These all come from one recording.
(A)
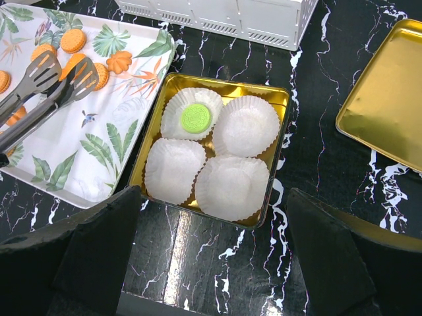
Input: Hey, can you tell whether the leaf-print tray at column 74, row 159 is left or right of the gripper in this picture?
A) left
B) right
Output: A) left
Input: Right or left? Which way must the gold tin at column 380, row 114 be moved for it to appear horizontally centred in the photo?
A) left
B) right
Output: A) left
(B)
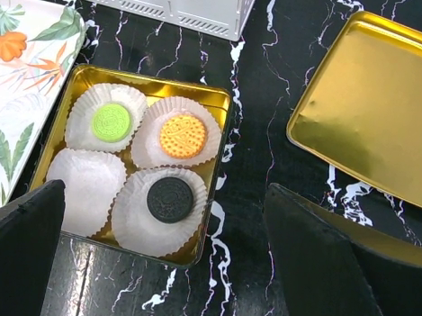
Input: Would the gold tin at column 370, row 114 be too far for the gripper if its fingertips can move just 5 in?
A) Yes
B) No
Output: A) Yes
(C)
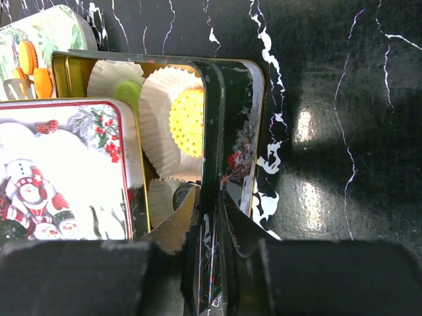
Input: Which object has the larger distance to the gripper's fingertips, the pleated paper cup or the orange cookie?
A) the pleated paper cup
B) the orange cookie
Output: B) the orange cookie
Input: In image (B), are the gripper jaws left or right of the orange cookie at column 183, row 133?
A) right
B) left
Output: B) left
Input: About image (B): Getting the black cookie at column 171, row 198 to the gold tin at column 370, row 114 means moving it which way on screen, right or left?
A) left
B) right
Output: B) right
